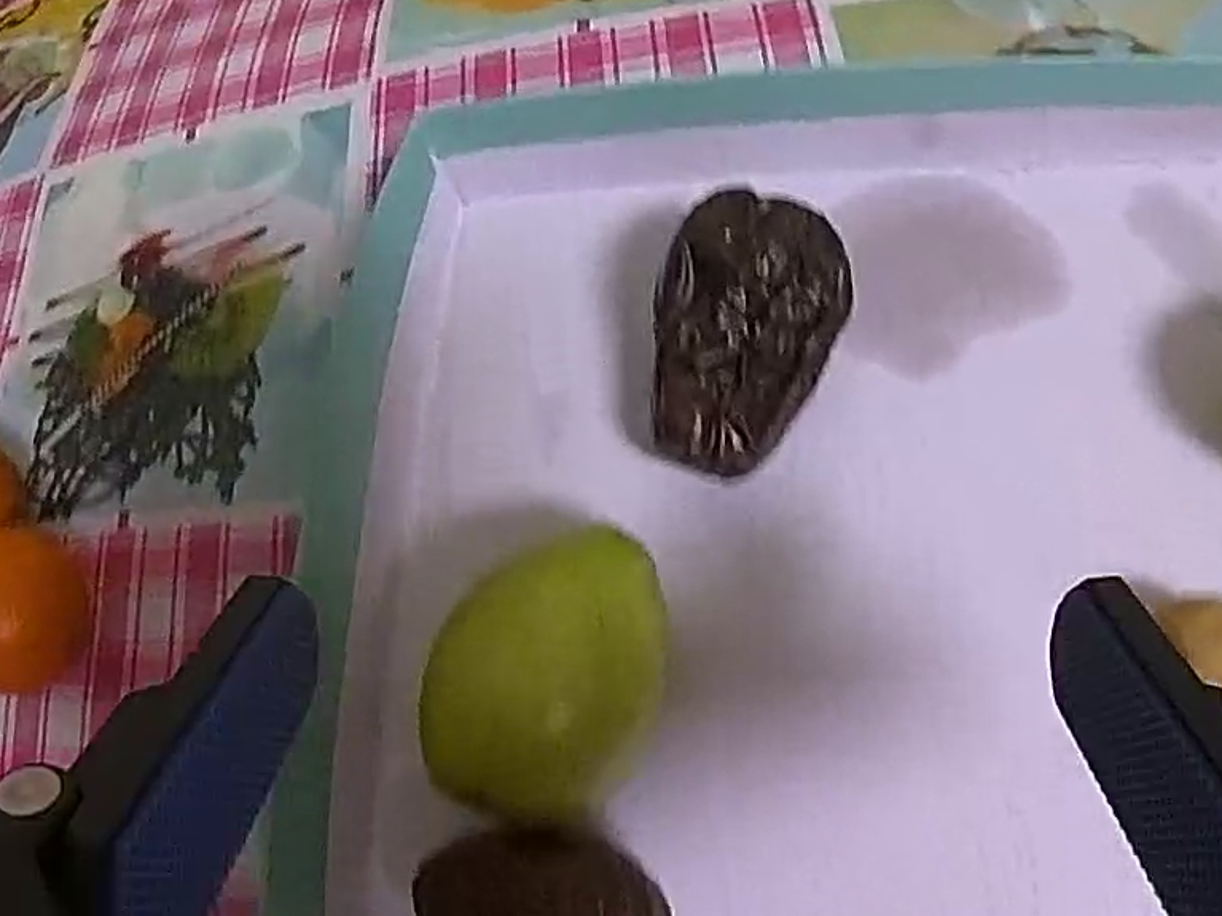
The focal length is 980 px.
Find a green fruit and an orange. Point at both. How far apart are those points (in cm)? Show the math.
Green fruit: at (544, 673), depth ≈ 13.8 cm
Orange: at (13, 587), depth ≈ 16.8 cm
Gap across the image ≈ 12.1 cm
Depth gap = 16.8 - 13.8 = 3.0 cm
Distance = sqrt(gap across the image^2 + depth gap^2) = sqrt(12.1^2 + 3.0^2) = 12.5 cm
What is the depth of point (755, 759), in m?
0.159
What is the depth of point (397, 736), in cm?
16.8
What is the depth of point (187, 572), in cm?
19.6
